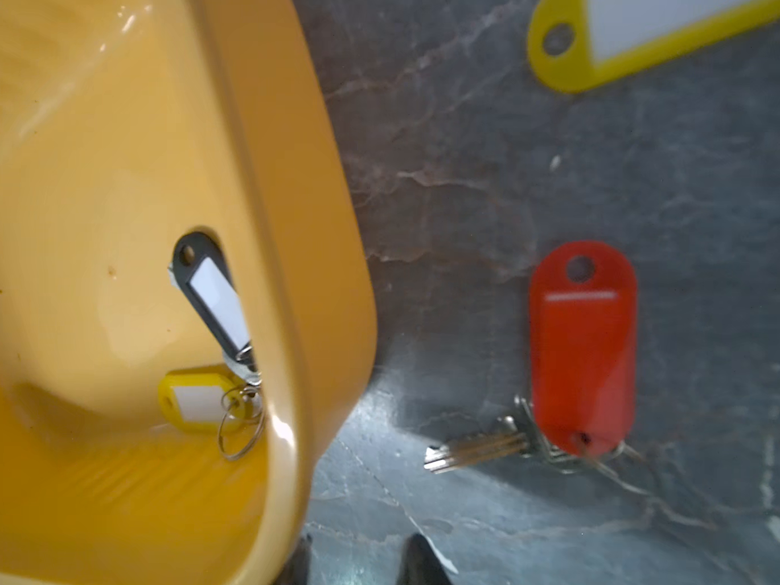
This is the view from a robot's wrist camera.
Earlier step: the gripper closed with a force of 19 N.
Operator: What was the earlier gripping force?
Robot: 19 N
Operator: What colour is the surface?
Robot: The surface is grey with lighter veins.
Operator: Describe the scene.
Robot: A glossy yellow-orange plastic container sits on the left of a grey, marble-patterned surface, with a black tag and a yellow tag inside it. On the surface to the right lies a red tag with keys, and part of another yellow tag shows at the top. Dark gripper tips are just visible at the bottom edge.
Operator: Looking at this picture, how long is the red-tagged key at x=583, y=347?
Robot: From one end to the other, the red-tagged key at x=583, y=347 is roughly 50 mm.
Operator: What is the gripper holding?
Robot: Nothing visible
